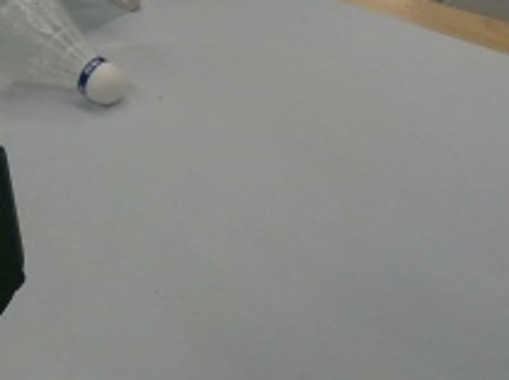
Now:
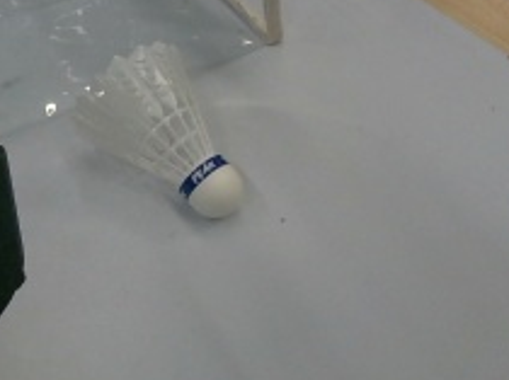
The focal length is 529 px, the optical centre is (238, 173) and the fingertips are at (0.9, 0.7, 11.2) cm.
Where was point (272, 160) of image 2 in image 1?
[146, 71]
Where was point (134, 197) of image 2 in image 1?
[44, 105]
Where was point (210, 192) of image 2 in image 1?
[100, 79]
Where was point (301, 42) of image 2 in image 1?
[157, 6]
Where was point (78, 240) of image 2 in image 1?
[5, 135]
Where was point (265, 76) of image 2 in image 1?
[133, 28]
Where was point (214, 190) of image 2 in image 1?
[103, 76]
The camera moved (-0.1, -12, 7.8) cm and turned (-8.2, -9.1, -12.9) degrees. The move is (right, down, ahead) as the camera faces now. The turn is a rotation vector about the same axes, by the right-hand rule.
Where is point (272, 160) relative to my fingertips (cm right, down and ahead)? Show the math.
Same point in image 1: (146, 71)
Lens distortion: small
Corrected for the turn = (146, 71) rotated by (8.2, 9.1, 12.9) degrees = (263, -17)
Shift in y = -17 − 160 = -177 px
Pixels from centre = -17 − 173 = -190 px
Depth = (focal length × move down − pixels from centre × move ahead) / shift = (529 × (-12) − (-190) × 7.8) / (-177) = (-6348 − (-1482)) / (-177) = -4866 / (-177) = 27.5 cm
Right of the camera = (x − centre x) × depth / focal length = (272 − 238) × 27.5 / 529 = 1.8 cm
Down from the camera = (y − centre y) × depth / focal length = (160 − 173) × 27.5 / 529 = -0.7 cm
Offset = (right, down, depth) − fingertips = (1.8, -0.7, 27.5) − (0.9, 0.7, 11.2) = (0.9, -1.4, 16.3) cm
Would the fingertips close on that exact spot? no
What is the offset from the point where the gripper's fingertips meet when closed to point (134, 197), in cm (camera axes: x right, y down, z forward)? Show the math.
Same point in image 1: (44, 105)
Lens distortion: small
Corrected for the turn = (44, 105) rotated by (8.2, 9.1, 12.9) degrees = (157, -1)
Shift in y = -1 − 197 = -198 px
Pixels from centre = -1 − 173 = -174 px
Depth = (focal length × move down − pixels from centre × move ahead) / shift = (529 × (-12) − (-174) × 7.8) / (-198) = (-6348 − (-1357.2)) / (-198) = -4990.8 / (-198) = 25.2 cm
Right of the camera = (x − centre x) × depth / focal length = (134 − 238) × 25.2 / 529 = -5.0 cm
Down from the camera = (y − centre y) × depth / focal length = (197 − 173) × 25.2 / 529 = 1.1 cm
Offset = (right, down, depth) − fingertips = (-5.0, 1.1, 25.2) − (0.9, 0.7, 11.2) = (-5.9, 0.4, 14.0) cm
Would the fingertips close on that exact spot? no
